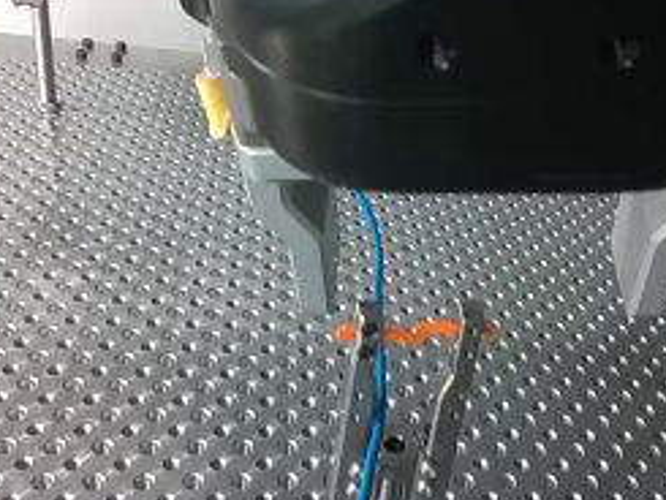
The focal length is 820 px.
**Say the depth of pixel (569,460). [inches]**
About 15.3 in.

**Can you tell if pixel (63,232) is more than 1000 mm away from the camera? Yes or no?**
No.

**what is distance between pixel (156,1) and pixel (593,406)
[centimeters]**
About 59.3 cm.

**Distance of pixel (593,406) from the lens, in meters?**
About 0.424 m.

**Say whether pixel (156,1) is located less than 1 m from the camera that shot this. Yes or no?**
Yes.

